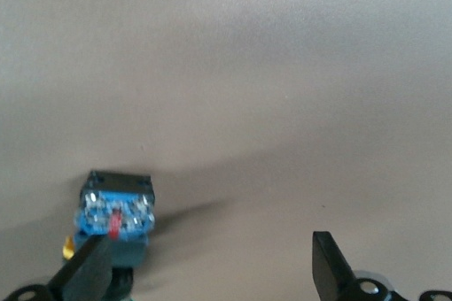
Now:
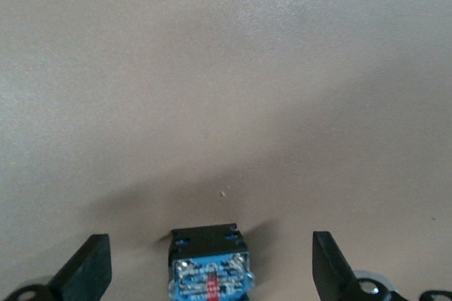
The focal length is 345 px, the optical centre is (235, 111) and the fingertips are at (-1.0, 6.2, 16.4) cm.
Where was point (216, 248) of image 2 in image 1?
[125, 188]
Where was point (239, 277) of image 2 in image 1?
[141, 218]
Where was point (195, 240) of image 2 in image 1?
[109, 180]
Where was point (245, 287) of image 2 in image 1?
[144, 228]
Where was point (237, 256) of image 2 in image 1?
[143, 199]
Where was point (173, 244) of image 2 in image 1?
[87, 180]
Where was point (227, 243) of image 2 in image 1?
[137, 187]
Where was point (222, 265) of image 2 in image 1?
[127, 204]
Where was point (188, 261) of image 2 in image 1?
[97, 194]
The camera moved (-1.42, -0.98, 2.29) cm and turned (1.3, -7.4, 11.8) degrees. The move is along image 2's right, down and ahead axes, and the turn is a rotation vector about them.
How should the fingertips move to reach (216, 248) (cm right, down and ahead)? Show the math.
In image 1: (125, 188)
Lens distortion: small
With the camera's turn undone = (125, 188) rotated by (-1.3, 7.4, -11.8) degrees = (190, 210)
Disparity in y = 210 - 248 = -38 px
Pixels from centre = 210 - 111 = 99 px
Depth = (focal length * move down - pixels from centre * move ahead) / disparity = (345 * (-0.98) - 99 * 2.29) / (-38) = (-338.1 - 226.71) / (-38) = -564.81 / (-38) = 14.9 cm
Right of the camera = (x - centre x) * depth / focal length = (216 - 235) * 14.9 / 345 = -0.8 cm
Down from the camera = (y - centre y) * depth / focal length = (248 - 111) * 14.9 / 345 = 5.9 cm
From the fingertips = (right, down, depth) - fingertips = (-0.8, 5.9, 14.9) - (-1.0, 6.2, 16.4) = (0.2, -0.3, -1.5) cm
Is that point where the fingertips would close? yes
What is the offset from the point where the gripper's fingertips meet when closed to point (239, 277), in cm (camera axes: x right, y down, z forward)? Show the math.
In image 1: (141, 218)
Lens distortion: small
With the camera's turn undone = (141, 218) rotated by (-1.3, 7.4, -11.8) degrees = (211, 236)
Disparity in y = 236 - 277 = -41 px
Pixels from centre = 236 - 111 = 125 px
Depth = (focal length * move down - pixels from centre * move ahead) / disparity = (345 * (-0.98) - 125 * 2.29) / (-41) = (-338.1 - 286.25) / (-41) = -624.35 / (-41) = 15.2 cm
Right of the camera = (x - centre x) * depth / focal length = (239 - 235) * 15.2 / 345 = 0.2 cm
Down from the camera = (y - centre y) * depth / focal length = (277 - 111) * 15.2 / 345 = 7.3 cm
From the fingertips = (right, down, depth) - fingertips = (0.2, 7.3, 15.2) - (-1.0, 6.2, 16.4) = (1.2, 1.1, -1.2) cm
Is that point where the fingertips would close? maybe
